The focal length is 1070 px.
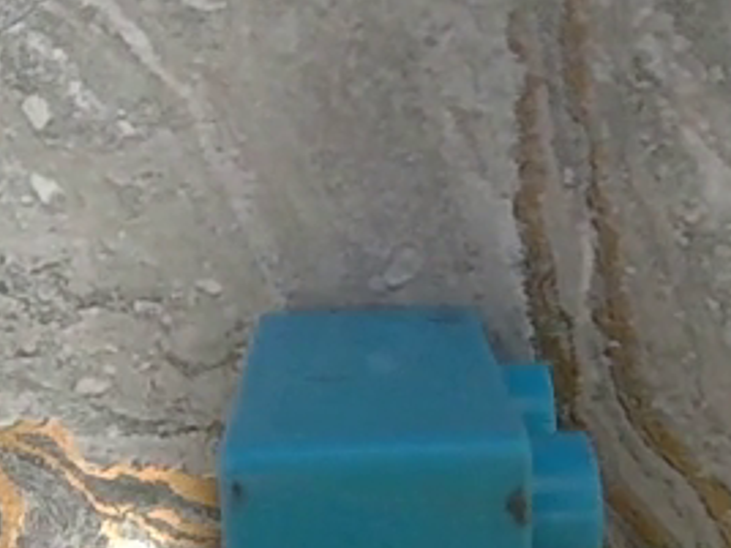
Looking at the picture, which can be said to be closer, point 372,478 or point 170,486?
point 372,478

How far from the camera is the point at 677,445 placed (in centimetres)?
9.6

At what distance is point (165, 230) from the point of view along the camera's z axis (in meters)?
0.097

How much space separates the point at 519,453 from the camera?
67 millimetres

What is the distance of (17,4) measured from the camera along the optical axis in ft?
0.309

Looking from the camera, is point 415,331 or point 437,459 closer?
point 437,459

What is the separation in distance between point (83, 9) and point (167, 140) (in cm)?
1.4

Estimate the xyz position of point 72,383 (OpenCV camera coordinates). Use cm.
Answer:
(-2.8, 1.0, 10.2)

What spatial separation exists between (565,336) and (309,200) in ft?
0.085

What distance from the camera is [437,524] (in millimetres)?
67

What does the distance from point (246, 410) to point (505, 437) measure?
1.8 centimetres

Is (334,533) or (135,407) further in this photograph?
(135,407)

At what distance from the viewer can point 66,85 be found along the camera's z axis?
0.313 feet

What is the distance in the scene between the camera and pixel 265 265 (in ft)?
0.318

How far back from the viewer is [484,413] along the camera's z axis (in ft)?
0.234

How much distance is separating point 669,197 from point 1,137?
0.196 feet

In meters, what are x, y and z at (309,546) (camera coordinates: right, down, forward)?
(-0.003, 0.017, 0.068)

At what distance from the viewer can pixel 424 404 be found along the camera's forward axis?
7.3 cm

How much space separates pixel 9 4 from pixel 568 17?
0.049 m

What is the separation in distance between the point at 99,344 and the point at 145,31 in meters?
0.029

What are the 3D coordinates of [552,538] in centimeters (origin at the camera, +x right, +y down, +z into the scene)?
(1.3, 1.9, 7.6)
